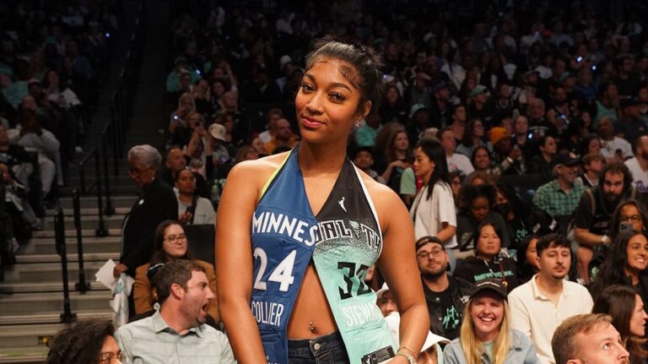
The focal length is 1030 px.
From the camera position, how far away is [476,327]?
6223mm

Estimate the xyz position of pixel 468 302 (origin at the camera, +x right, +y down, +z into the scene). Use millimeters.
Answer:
(890, 742, 6309)

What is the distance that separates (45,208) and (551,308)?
627 centimetres

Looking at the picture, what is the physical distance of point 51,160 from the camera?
11352mm

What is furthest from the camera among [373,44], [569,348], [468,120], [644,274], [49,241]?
[373,44]

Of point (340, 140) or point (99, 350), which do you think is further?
point (99, 350)

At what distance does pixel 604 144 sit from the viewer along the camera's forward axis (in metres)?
12.1

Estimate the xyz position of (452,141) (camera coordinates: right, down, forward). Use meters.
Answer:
(1.32, -0.42, 10.54)

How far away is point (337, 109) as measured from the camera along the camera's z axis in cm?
274

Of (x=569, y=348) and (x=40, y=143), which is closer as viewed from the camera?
(x=569, y=348)

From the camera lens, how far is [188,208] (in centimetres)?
892

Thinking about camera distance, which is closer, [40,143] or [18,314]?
[18,314]

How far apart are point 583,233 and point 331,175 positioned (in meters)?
6.54

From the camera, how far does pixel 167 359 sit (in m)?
6.20

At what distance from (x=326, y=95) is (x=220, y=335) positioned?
12.8 feet

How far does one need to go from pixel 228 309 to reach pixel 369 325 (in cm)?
39

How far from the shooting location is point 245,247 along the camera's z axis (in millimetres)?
2674

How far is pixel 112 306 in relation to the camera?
7.67 m

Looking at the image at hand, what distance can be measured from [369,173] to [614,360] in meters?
5.16

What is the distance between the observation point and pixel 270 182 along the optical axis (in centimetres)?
276

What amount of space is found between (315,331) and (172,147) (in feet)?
26.7

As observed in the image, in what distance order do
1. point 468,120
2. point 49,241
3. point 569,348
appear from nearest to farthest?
point 569,348 → point 49,241 → point 468,120

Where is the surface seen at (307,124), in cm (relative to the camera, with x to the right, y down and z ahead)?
(-4, -15, 275)
